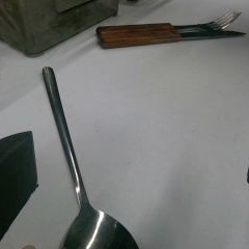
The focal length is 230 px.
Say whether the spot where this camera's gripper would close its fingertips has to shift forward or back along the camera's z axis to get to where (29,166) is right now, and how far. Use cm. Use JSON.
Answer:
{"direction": "back", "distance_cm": 3.6}

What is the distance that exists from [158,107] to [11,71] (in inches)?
5.30

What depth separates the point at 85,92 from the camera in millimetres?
195

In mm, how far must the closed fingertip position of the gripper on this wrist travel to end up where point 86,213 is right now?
54

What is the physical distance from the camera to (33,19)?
19.5 cm

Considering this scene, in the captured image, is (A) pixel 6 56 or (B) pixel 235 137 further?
(A) pixel 6 56

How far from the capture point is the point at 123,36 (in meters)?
0.246

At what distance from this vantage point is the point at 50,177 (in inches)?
5.51

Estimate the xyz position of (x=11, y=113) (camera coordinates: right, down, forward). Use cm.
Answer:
(-8.6, -0.8, 17.0)

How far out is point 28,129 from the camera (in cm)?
16.2

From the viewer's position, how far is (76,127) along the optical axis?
169 millimetres

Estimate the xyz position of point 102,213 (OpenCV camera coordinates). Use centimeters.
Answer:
(-1.3, 5.1, 12.8)

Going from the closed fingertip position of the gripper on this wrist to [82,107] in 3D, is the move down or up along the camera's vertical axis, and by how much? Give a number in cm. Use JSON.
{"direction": "up", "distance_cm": 2.2}

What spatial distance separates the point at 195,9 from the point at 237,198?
1.010ft

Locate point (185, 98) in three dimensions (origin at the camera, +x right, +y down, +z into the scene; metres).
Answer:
(0.055, -0.023, 0.207)

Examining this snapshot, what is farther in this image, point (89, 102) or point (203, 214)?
point (89, 102)

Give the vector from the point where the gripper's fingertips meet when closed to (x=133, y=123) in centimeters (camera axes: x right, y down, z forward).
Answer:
(-0.1, -0.8, 6.5)

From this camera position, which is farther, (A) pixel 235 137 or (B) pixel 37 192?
(A) pixel 235 137

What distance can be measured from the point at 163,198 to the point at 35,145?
0.300ft

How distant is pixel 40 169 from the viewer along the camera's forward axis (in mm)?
143

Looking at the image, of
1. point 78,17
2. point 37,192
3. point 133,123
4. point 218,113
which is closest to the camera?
point 37,192

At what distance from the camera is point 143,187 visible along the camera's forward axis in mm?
144

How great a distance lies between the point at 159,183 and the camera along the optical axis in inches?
5.82

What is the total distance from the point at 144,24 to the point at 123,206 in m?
0.220

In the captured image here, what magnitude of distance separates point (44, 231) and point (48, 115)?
0.085 meters

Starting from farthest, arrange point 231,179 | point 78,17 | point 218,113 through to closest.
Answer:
point 78,17
point 218,113
point 231,179
